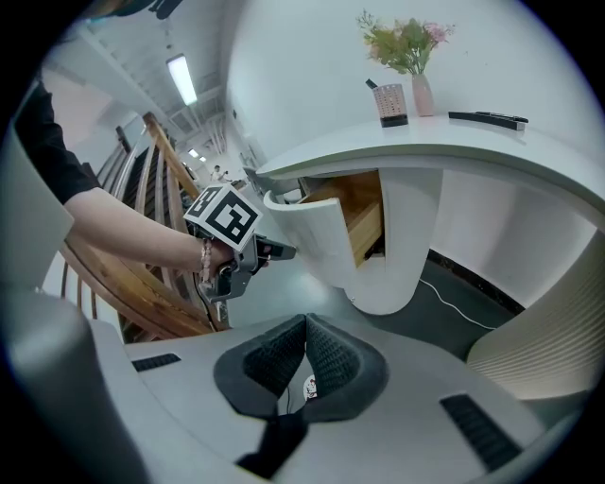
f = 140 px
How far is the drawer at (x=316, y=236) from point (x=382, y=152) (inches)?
5.8 in

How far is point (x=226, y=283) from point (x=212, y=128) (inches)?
191.6 in

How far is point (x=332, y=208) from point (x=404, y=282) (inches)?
17.2 in

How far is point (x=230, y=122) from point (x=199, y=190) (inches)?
83.5 in

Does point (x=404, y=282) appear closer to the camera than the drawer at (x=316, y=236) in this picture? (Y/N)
N

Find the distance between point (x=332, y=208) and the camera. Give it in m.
0.177 m

